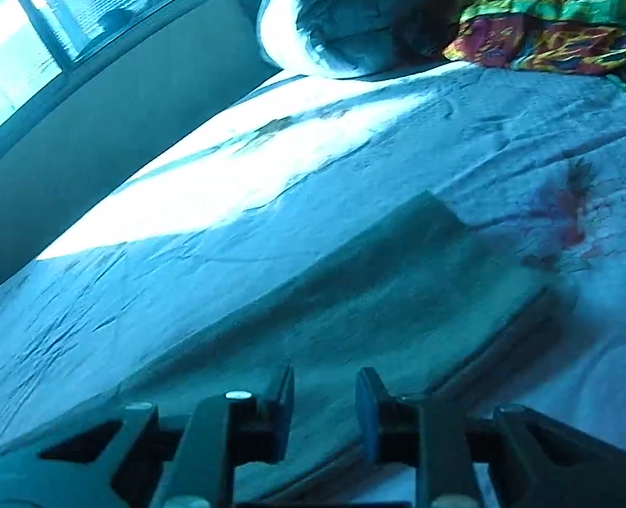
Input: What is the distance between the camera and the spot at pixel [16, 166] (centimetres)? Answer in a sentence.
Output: In camera coordinates, the spot at pixel [16, 166] has a depth of 155.4 cm.
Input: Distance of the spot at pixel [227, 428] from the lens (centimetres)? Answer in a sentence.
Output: From the lens, the spot at pixel [227, 428] is about 8.2 cm away.
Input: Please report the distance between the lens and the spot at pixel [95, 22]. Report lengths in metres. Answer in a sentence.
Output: The z-distance from the camera to the spot at pixel [95, 22] is 1.862 m.
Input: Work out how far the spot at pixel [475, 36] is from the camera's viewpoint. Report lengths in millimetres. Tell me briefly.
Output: The spot at pixel [475, 36] sits 518 mm from the camera.
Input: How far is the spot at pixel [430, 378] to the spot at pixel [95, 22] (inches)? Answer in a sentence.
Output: The estimated distance from the spot at pixel [95, 22] to the spot at pixel [430, 378] is 92.7 in.
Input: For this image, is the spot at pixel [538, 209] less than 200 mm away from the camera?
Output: No.
